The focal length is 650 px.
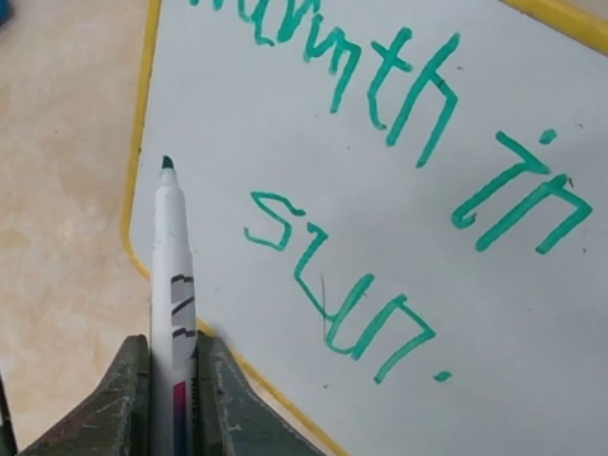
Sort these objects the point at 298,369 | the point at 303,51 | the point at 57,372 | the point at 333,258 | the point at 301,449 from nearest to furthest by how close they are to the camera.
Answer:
the point at 301,449, the point at 303,51, the point at 333,258, the point at 298,369, the point at 57,372

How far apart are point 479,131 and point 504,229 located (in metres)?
0.03

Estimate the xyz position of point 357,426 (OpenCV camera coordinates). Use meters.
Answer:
(0.022, 0.087, 0.286)

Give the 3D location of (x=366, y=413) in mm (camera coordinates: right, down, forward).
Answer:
(26, 79, 280)

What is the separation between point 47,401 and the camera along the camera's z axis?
359mm

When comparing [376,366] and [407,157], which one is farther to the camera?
[376,366]

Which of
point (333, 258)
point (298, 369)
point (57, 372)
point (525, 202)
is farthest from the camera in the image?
point (57, 372)

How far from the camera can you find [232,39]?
0.782 feet

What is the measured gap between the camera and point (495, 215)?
0.21 m

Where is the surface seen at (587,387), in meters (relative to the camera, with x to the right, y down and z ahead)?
(0.085, 0.049, 0.211)

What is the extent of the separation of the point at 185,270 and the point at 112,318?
0.790 ft

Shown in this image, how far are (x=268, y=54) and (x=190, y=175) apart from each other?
7.5cm

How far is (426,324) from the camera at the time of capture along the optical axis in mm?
240

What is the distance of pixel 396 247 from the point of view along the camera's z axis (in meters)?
0.23

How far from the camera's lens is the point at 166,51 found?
26.1cm

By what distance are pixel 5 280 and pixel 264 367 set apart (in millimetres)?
186

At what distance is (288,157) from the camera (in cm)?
24.7

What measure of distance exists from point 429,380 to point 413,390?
1.1cm

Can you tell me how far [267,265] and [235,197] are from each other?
32 millimetres

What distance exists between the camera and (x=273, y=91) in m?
0.24

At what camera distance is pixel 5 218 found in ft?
1.30

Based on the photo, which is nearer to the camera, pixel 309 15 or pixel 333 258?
pixel 309 15

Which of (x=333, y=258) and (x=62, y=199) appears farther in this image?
(x=62, y=199)
